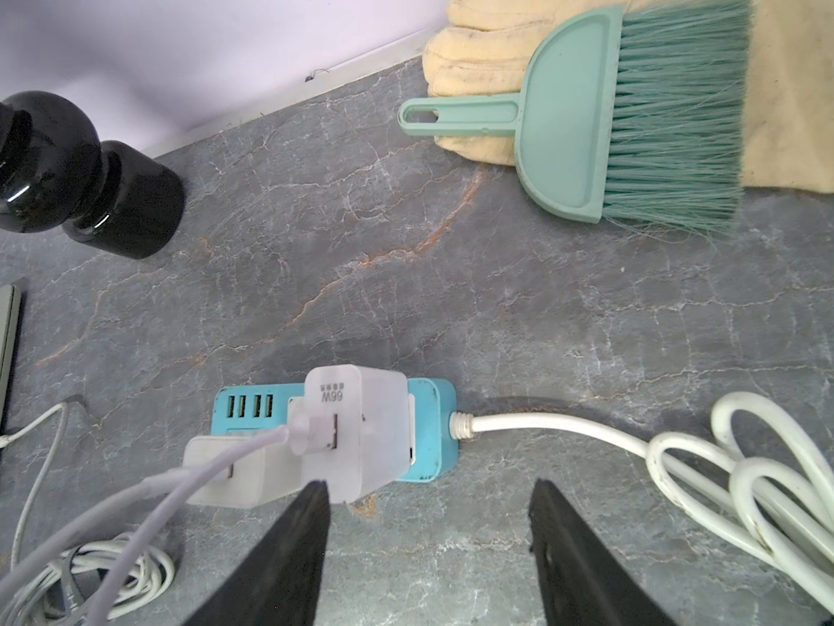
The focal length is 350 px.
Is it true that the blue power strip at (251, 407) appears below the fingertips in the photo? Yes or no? No.
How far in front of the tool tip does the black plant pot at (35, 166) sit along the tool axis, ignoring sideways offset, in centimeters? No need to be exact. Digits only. 20
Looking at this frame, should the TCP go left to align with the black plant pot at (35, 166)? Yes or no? Yes.
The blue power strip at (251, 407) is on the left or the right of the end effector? left
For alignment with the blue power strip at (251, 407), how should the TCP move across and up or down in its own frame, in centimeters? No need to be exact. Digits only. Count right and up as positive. (-11, -6)
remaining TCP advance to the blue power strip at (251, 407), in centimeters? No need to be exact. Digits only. 11
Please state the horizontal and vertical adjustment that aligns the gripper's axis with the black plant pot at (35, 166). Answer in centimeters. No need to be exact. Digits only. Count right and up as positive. (-28, 6)
